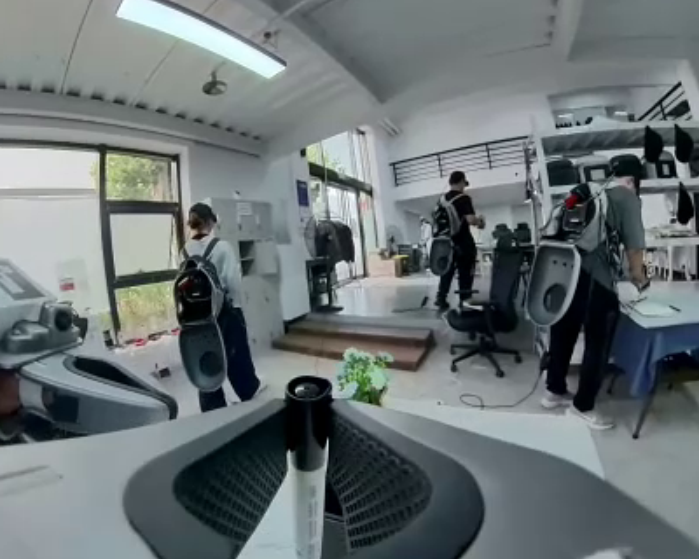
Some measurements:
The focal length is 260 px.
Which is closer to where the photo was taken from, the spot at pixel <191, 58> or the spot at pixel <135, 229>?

The spot at pixel <191, 58>

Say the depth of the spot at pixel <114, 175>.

Approx. 2.1 m

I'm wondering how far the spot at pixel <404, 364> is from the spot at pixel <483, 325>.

Approx. 0.7 m

